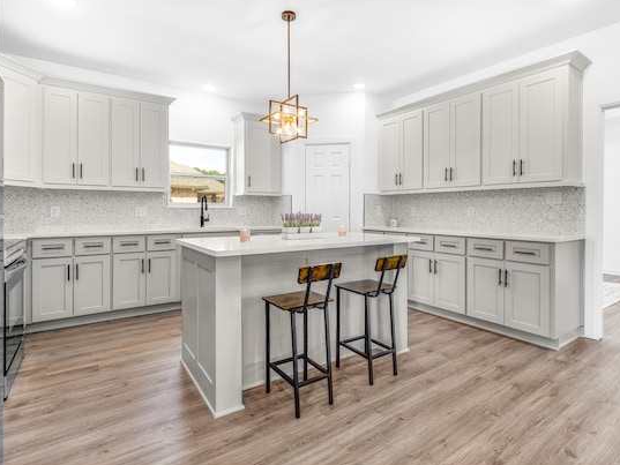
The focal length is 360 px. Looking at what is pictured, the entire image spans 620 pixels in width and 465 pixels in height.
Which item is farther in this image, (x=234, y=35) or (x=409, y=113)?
(x=409, y=113)

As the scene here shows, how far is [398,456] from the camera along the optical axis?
189cm

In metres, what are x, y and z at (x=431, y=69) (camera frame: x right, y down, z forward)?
(1.55, -2.07, 4.58)

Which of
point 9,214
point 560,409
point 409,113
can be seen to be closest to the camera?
point 560,409

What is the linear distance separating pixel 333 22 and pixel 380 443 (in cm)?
349

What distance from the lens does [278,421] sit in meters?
2.21

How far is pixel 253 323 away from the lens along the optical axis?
2.63 meters

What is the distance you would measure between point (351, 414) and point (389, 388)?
46cm

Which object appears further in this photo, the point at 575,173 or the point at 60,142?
the point at 60,142

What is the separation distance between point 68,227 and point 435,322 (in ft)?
14.7

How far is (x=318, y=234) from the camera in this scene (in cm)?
305

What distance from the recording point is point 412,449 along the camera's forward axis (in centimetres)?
195

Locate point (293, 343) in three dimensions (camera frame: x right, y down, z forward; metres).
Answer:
(-0.10, 0.68, 2.25)

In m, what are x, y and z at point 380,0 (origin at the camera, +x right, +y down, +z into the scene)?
(0.61, -1.99, 3.09)

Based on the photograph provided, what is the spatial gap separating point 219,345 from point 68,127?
3.42 metres

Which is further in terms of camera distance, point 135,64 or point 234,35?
point 135,64

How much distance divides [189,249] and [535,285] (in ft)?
10.2

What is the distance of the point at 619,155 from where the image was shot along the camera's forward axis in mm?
6556

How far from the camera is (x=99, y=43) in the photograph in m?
3.90

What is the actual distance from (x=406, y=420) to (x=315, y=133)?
14.2 ft

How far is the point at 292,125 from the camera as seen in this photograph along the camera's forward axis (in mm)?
3205

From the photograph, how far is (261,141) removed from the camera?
5.64 meters

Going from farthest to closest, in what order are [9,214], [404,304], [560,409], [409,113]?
[409,113] → [9,214] → [404,304] → [560,409]
